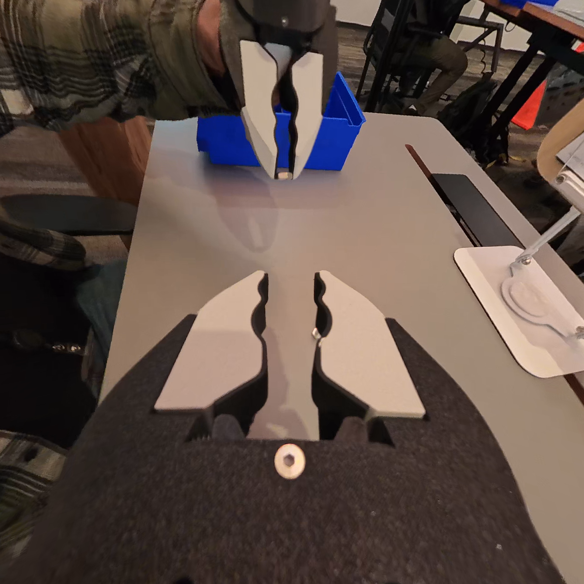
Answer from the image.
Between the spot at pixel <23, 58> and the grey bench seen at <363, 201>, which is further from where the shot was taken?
The grey bench seen at <363, 201>.
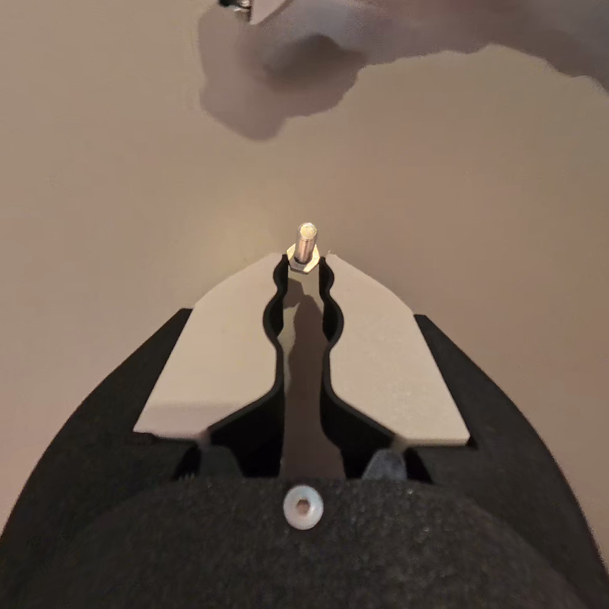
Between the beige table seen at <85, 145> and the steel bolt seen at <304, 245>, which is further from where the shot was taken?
The beige table.
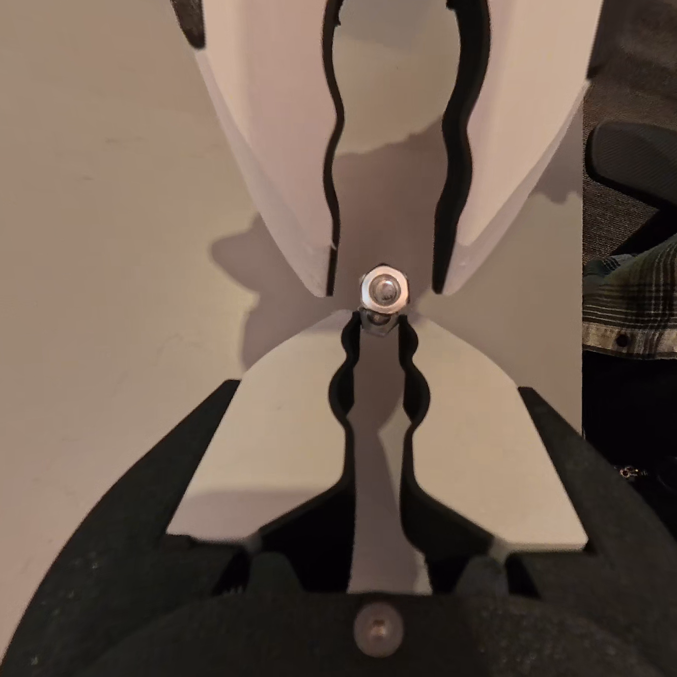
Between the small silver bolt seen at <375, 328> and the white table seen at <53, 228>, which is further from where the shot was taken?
The white table.
